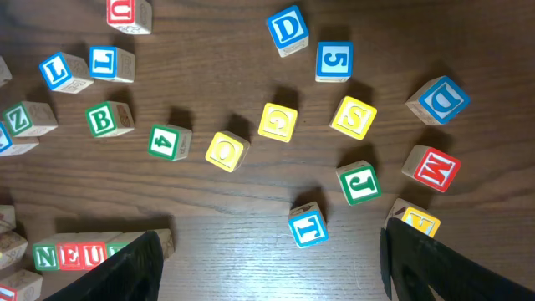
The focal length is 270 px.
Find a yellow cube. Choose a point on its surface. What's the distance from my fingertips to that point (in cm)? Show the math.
Where the fingertips would meet: pixel (264, 248), depth: about 9.5 cm
Yellow cube: pixel (279, 116), depth: about 24.5 cm
Forward = object depth - fingertip depth = 24.5 - 9.5 = 15.0 cm
Right of the fingertips: about 1.4 cm
Down from the fingertips: about -6.4 cm
Total distance = sqrt(forward^2 + right^2 + down^2) = sqrt(15.0^2 + 1.4^2 + (-6.4)^2) = 16.4 cm
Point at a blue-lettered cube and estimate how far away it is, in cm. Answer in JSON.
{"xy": [63, 69], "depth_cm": 27.4}
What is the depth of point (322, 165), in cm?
27.3
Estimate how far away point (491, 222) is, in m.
0.254
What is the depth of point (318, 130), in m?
0.271
